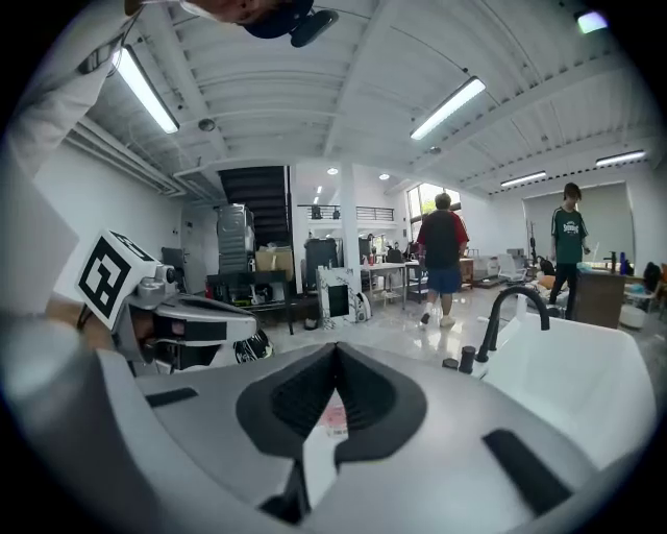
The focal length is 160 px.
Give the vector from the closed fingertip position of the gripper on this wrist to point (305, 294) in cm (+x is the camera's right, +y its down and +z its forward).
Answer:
(-54.1, 49.4, 280.0)

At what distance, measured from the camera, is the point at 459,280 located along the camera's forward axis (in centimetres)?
167.1

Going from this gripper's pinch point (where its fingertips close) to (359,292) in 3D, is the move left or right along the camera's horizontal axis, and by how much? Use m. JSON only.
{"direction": "right", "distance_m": 0.394}

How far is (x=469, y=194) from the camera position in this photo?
3927 mm

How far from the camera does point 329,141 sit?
2.143 meters

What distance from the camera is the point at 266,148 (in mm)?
2269

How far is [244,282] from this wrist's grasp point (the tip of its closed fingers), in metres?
2.150

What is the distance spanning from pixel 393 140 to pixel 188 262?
578.4 cm

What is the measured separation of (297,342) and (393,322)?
1.438m

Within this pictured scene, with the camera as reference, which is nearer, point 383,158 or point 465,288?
point 383,158

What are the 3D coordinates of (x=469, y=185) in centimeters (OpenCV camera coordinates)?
(401.0, -240.2, 354.8)

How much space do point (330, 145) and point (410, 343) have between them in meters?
3.139

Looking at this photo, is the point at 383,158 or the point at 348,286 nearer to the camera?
the point at 348,286

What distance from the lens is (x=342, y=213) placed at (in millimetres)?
2729

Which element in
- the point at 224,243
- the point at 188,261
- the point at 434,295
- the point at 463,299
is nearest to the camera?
the point at 434,295

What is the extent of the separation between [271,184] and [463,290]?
5432 mm

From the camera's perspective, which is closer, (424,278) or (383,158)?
(383,158)

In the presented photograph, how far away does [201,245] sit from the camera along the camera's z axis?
3.807 metres

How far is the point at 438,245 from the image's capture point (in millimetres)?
1695

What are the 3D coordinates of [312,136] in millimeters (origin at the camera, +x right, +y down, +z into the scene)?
(-388, -2193, 2215)

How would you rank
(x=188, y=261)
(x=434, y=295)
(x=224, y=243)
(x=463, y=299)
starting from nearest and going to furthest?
(x=434, y=295), (x=224, y=243), (x=463, y=299), (x=188, y=261)

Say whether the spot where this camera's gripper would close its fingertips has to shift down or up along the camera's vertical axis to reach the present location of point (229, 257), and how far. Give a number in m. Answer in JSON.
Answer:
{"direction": "up", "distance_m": 0.204}

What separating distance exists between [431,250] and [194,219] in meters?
5.637

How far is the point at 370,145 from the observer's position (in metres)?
2.541

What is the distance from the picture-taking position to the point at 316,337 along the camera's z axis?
6.567ft

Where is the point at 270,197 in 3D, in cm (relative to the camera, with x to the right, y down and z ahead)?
(-154.1, -162.3, 344.0)

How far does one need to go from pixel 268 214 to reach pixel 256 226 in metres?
0.560
